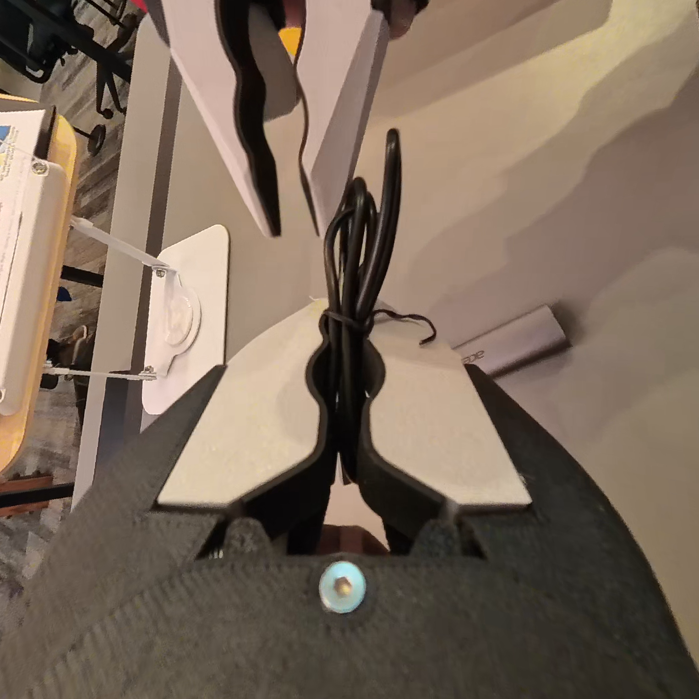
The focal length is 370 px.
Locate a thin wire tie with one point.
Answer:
(401, 319)

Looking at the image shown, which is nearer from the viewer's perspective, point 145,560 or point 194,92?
point 145,560

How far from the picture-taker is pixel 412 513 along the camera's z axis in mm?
69

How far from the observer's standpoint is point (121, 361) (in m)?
0.550

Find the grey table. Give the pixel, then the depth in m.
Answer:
(619, 462), 0.205 m

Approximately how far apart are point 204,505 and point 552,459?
0.210 feet

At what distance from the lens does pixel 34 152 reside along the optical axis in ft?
0.996

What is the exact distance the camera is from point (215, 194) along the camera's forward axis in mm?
461

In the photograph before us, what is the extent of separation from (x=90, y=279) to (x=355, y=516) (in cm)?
209.8

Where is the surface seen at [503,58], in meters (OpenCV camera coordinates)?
(0.114, -0.217, 0.265)

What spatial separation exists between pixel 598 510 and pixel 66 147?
449 mm

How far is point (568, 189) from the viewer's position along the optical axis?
232 millimetres

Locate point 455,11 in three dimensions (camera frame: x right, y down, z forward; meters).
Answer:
(0.088, -0.280, 0.291)

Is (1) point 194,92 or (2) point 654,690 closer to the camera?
(2) point 654,690

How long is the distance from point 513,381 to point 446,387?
0.173 meters

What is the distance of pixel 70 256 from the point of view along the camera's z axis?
8.870ft

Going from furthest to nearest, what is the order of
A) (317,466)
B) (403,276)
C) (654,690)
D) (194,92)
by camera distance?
(403,276), (194,92), (317,466), (654,690)

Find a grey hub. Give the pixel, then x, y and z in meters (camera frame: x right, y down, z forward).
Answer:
(520, 343), at (0.103, -0.004, 0.225)

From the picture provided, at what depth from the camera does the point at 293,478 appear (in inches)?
2.70

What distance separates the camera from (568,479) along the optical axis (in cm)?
6.8
